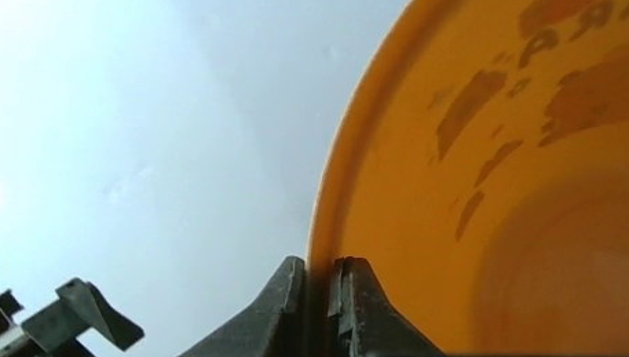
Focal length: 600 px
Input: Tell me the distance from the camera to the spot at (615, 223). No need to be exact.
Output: 20 centimeters
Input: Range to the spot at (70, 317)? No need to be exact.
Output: 52 centimeters
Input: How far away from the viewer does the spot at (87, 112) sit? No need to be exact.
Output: 88 centimeters
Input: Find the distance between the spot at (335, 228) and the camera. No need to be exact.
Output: 15 centimeters
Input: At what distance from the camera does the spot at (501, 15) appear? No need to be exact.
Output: 16 centimeters
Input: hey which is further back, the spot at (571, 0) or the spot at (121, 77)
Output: the spot at (121, 77)
